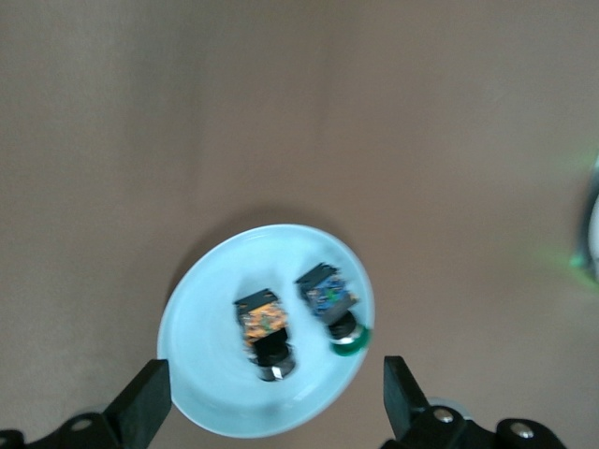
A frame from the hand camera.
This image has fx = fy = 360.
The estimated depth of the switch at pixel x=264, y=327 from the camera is 27.8 centimetres.
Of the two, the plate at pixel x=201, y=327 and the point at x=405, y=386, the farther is the plate at pixel x=201, y=327.
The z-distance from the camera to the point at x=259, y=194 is 29.1 centimetres.
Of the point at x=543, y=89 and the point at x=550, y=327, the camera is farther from the point at x=550, y=327.
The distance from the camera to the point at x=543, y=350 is 49.6 centimetres.
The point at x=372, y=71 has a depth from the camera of 31.4 centimetres.
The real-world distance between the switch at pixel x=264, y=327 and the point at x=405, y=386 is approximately 17.0 centimetres.
